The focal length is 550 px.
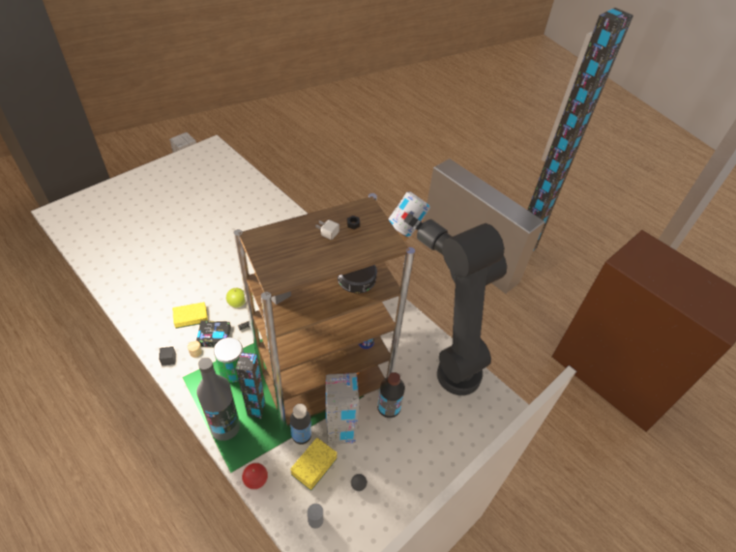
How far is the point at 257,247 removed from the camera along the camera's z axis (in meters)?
1.074

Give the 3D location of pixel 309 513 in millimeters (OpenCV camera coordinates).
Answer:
(-130, 524, 1216)

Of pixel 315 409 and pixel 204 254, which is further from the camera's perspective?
pixel 204 254

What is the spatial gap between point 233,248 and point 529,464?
57.50 inches

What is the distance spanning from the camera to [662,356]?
208.8 centimetres

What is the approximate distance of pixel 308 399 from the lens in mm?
1450

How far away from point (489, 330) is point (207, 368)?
5.809ft

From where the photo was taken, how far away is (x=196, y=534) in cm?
200.4

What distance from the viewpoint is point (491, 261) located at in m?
1.218

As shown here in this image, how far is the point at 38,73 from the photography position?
2238 millimetres

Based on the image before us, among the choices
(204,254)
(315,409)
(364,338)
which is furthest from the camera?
(204,254)

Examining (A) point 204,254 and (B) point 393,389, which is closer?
(B) point 393,389

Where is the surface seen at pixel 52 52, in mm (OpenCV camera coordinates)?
(-1269, -899, 2226)

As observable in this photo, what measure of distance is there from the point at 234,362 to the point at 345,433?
0.337 meters

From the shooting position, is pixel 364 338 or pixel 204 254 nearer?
pixel 364 338

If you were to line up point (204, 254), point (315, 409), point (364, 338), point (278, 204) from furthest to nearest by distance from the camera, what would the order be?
point (278, 204), point (204, 254), point (315, 409), point (364, 338)

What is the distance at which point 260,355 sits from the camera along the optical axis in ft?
4.687

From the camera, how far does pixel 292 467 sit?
51.28 inches

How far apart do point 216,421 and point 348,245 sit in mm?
553

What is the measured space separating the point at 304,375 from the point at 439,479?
0.416 metres

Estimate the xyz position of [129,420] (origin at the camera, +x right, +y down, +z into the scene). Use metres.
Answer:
(-0.980, 0.591, 2.273)

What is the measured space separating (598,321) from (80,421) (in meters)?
2.154

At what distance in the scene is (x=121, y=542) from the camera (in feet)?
6.473
